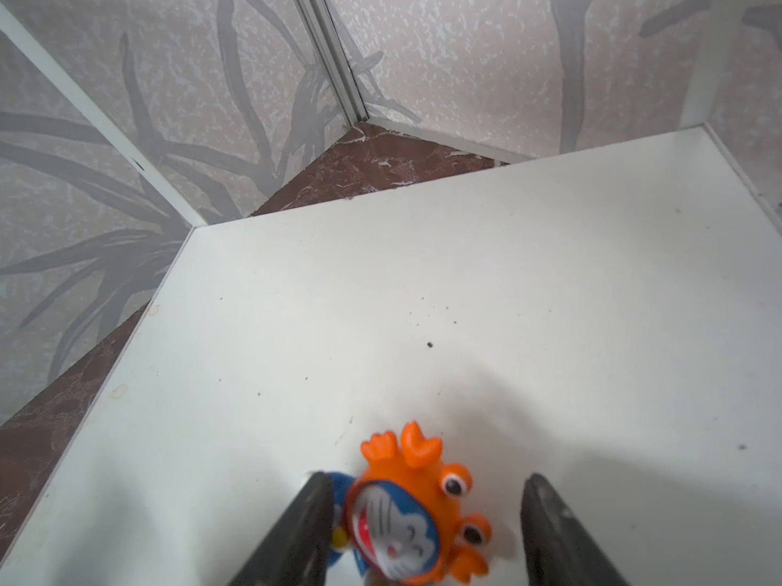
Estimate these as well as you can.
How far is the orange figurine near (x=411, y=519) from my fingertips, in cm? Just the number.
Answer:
1
